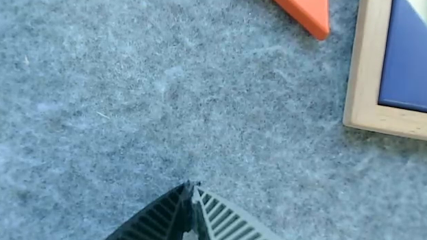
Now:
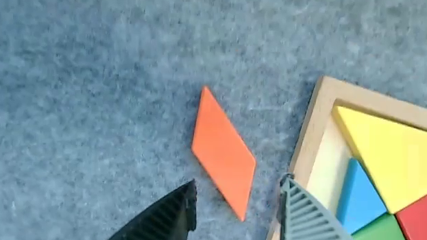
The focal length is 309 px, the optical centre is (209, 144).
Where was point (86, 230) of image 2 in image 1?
[119, 82]
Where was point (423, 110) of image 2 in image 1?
out of view
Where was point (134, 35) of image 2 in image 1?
out of view
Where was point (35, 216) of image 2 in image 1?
[57, 69]
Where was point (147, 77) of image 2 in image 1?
out of view
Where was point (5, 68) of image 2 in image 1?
out of view
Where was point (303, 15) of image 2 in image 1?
out of view
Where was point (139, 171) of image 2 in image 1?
[176, 2]
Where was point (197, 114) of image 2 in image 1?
out of view
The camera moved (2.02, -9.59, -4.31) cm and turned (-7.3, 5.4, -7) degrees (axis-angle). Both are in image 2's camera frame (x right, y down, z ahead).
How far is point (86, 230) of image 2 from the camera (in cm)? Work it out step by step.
Same point in image 1: (119, 82)
Lens distortion: small
Without the rotation = (119, 82) rotated by (7.3, -5.4, 7) degrees = (94, 24)
Parallax in y = 24 - 230 = -206 px
Pixels from centre = 24 - 144 = -120 px
Depth = (focal length * move down - pixels from centre * move ahead) / parallax = (309 * (-9.59) - (-120) * (-4.31)) / (-206) = (-2963.31 - 517.2) / (-206) = -3480.51 / (-206) = 16.9 cm
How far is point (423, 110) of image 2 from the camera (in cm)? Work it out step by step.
Same point in image 1: out of view, so can't triangulate
Estimated depth ≈ 17.0 cm
